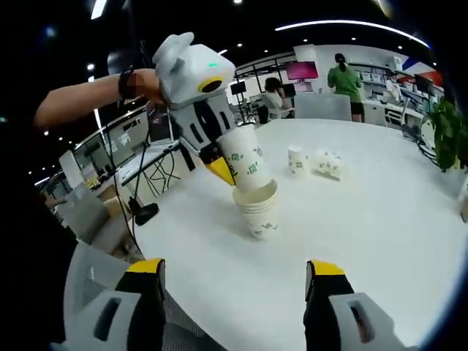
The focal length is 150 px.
<question>Verify: width of the white paper cup @ (239, 146) > 70 mm? Write 1 for yes and 0 for no.</question>
<answer>0</answer>
<question>Give the true size of the white paper cup @ (239, 146) along its longest axis. Give it in mm. Tell me briefly.</question>
<answer>80 mm.</answer>
